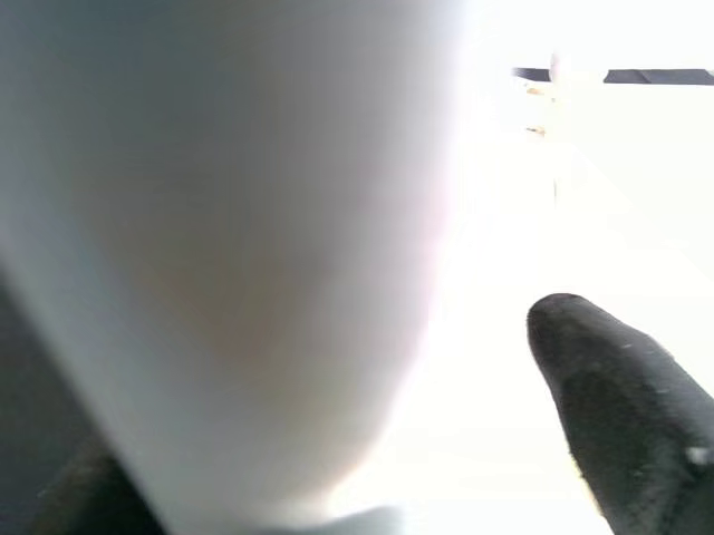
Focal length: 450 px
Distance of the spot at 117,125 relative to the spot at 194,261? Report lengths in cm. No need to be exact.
3 centimetres.
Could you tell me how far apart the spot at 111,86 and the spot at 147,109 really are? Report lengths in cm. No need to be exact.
1 centimetre.
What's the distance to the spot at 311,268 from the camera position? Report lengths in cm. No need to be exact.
7 centimetres.
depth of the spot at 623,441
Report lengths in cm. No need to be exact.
6 centimetres.
